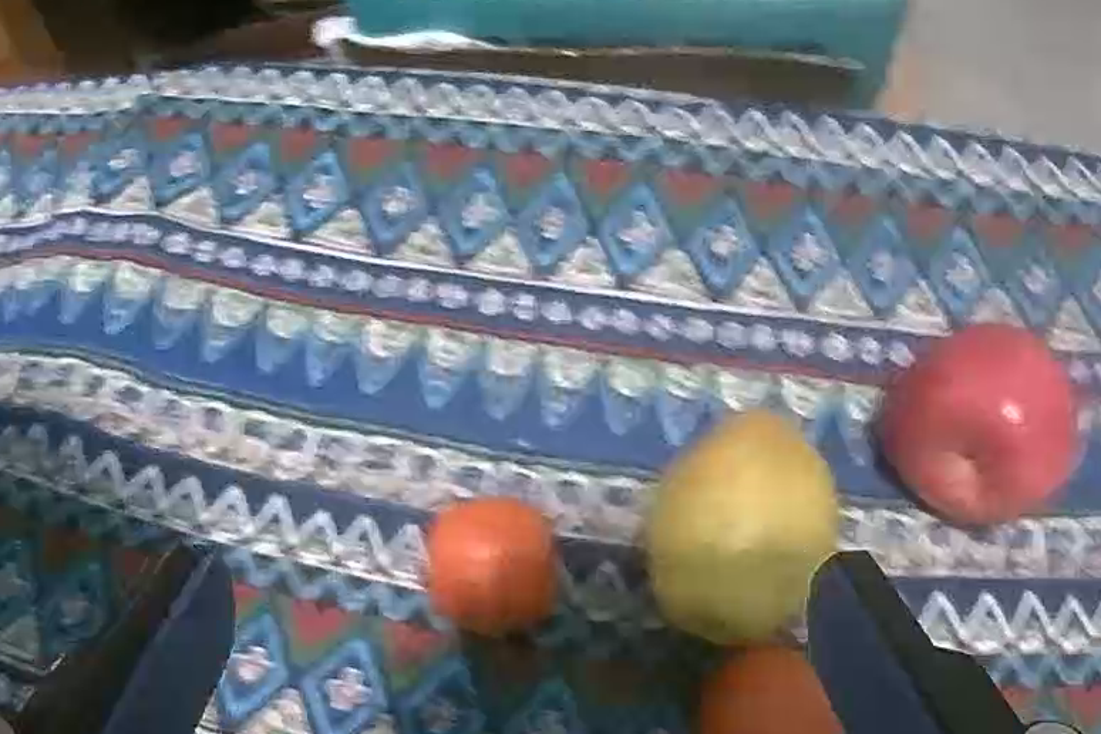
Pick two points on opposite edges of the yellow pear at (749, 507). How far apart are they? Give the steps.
Actual size ≈ 7.5 cm
Edge pixels: (685, 631), (794, 423)
Size in the image = √((794 - 685)² + (631 - 423)²) = 235 px
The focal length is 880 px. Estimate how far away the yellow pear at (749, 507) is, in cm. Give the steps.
Distance from the camera = focal length × actual size / size in the image = 880 × 7.5 / 235 = 28.1 cm
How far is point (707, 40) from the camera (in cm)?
50.6
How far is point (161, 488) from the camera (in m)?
0.321
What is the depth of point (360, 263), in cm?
37.6
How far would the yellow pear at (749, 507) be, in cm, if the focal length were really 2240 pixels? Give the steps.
Distance from the camera = focal length × actual size / size in the image = 2240 × 7.5 / 235 = 71.5 cm
